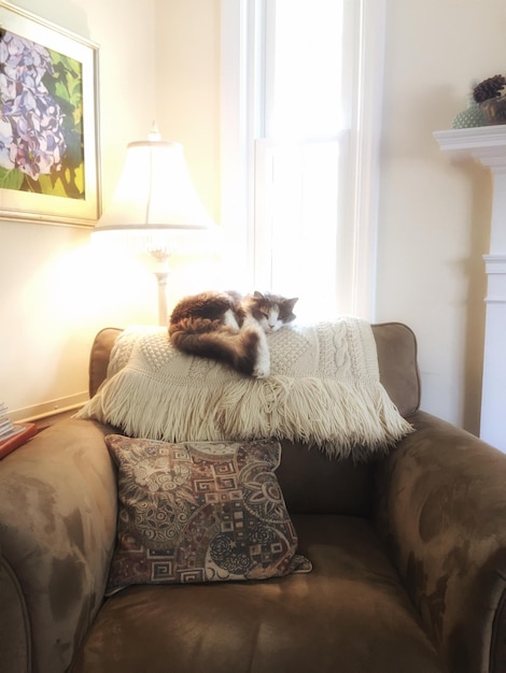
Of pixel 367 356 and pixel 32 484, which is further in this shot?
pixel 367 356

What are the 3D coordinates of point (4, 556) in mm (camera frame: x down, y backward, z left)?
(369, -872, 416)

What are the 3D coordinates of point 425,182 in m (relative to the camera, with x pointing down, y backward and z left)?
(-0.53, -1.78, -0.59)

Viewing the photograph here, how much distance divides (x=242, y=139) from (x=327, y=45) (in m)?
0.46

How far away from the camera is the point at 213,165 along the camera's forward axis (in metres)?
2.05

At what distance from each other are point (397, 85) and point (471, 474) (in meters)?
1.34

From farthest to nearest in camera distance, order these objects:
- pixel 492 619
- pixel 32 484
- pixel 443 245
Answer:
1. pixel 443 245
2. pixel 32 484
3. pixel 492 619

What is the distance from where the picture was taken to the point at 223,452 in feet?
4.38

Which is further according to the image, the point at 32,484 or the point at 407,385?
the point at 407,385

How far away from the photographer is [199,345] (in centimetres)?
149

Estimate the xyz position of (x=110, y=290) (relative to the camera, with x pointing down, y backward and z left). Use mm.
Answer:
(-174, -1982, 544)

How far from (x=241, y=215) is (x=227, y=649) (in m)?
1.51

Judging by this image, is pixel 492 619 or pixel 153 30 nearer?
pixel 492 619

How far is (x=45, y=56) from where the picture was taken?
1.62m

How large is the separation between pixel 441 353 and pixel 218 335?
822mm

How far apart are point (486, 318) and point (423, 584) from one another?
93 cm

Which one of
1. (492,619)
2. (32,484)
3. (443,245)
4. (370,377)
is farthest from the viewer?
(443,245)

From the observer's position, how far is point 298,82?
6.59 feet

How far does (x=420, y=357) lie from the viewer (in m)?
1.84

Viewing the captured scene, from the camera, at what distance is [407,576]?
1.12 metres

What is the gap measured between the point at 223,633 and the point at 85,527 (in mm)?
344

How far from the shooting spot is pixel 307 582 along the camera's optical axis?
1.12 metres

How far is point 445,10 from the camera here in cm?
170
